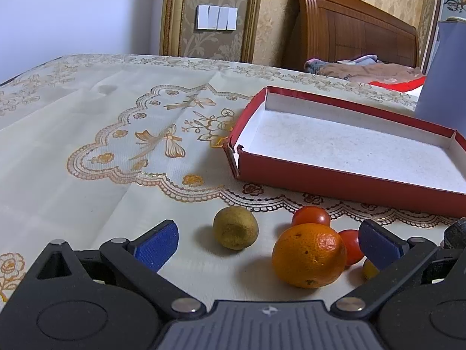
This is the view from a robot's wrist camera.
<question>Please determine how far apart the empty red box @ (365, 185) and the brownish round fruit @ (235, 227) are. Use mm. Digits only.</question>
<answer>117</answer>
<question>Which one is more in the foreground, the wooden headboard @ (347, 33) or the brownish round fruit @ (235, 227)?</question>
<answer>brownish round fruit</answer>
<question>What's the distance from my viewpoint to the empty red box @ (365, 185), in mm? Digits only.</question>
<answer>224</answer>
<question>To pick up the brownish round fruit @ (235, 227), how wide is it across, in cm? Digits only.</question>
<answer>3.0</answer>
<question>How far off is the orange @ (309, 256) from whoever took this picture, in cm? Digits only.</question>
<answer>14.0</answer>
